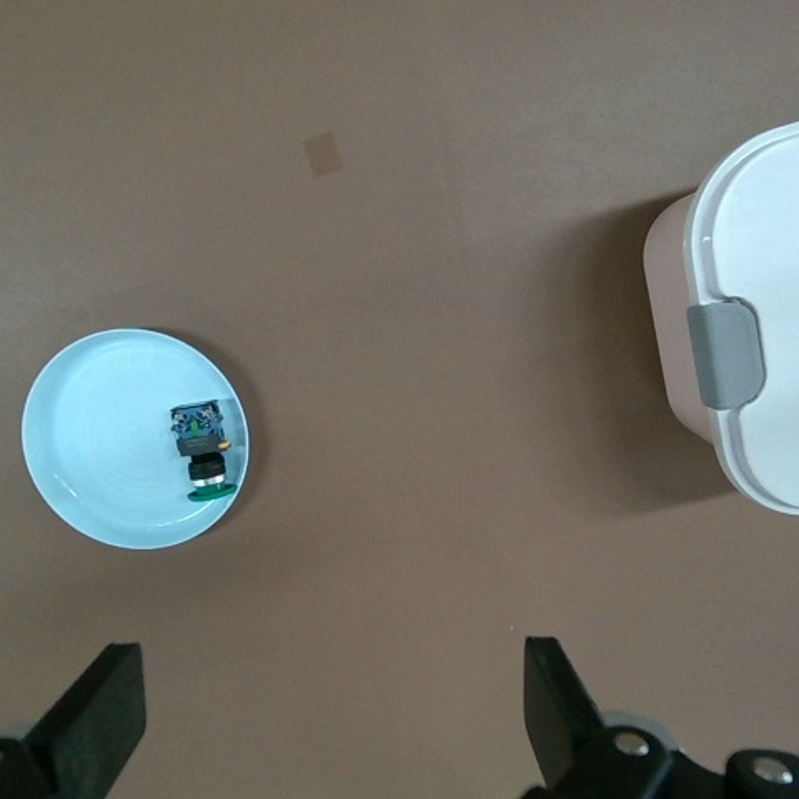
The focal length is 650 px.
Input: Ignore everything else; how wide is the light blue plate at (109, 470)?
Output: Approximately 7.2 inches.
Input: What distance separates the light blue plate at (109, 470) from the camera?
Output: Approximately 21.4 inches.
